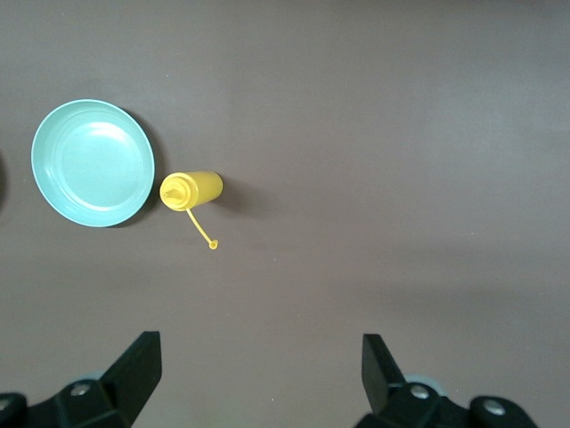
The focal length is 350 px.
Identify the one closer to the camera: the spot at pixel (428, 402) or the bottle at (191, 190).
The spot at pixel (428, 402)

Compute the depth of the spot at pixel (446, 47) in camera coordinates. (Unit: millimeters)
509mm

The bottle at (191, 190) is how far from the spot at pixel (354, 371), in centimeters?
42.4cm

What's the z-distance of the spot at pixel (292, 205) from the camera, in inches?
21.9in

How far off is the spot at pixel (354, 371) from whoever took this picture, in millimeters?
602mm

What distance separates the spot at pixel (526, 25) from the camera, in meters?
0.499m

